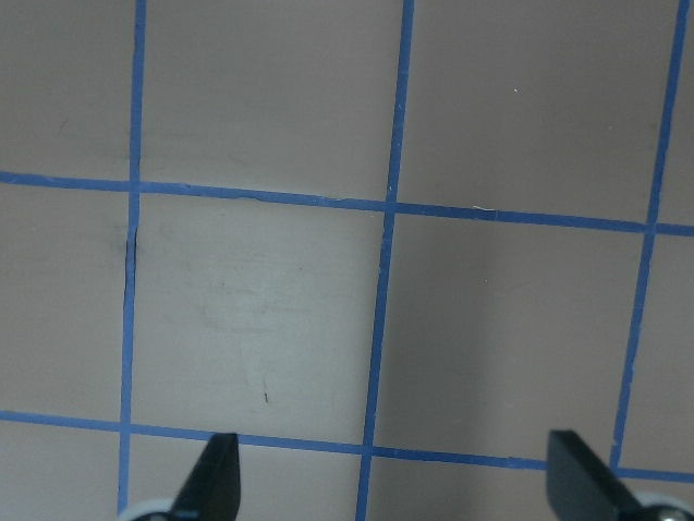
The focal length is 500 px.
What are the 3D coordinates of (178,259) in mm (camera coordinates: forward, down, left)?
(481, -1, 161)

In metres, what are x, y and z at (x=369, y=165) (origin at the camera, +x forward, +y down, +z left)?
(0.465, -0.088, -0.021)

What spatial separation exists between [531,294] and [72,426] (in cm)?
46.7

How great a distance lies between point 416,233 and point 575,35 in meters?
0.226

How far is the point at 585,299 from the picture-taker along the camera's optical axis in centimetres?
47.2

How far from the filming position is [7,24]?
0.463 meters

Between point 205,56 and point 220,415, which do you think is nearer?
point 205,56

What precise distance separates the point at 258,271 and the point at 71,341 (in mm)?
198

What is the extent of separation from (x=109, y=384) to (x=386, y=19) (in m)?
0.434

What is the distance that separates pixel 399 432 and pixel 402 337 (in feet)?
0.311

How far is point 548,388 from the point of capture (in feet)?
1.583

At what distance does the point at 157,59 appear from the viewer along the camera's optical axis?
1.514 ft

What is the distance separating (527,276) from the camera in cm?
47.1

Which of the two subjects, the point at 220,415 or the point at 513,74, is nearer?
the point at 513,74

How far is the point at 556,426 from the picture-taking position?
0.486m

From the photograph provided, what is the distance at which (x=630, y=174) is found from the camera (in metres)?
0.458

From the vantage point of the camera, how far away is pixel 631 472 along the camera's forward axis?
0.489 meters

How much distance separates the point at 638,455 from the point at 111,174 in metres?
0.573

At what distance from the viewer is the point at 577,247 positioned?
467 millimetres

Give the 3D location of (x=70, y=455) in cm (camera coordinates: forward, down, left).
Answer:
(50.8, 19.5, 27.8)

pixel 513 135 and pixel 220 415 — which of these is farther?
pixel 220 415
